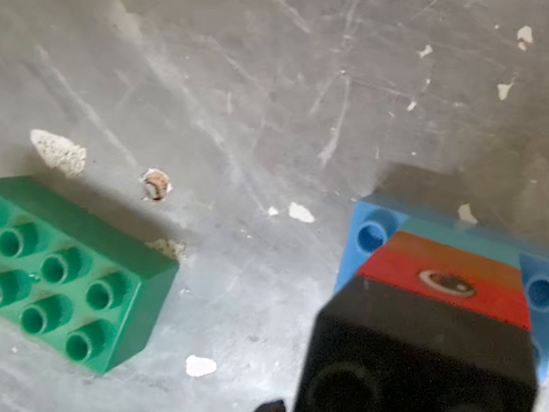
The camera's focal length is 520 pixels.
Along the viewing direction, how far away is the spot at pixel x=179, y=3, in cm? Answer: 18.5 cm, roughly.
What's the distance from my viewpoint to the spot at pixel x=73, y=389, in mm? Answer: Around 216 mm.
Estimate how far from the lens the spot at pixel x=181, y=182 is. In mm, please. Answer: About 192 mm.
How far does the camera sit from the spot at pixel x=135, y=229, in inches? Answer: That's 7.9 in.
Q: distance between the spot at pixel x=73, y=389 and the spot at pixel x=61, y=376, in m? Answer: My estimate is 0.006 m.
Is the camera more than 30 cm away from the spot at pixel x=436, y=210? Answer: No
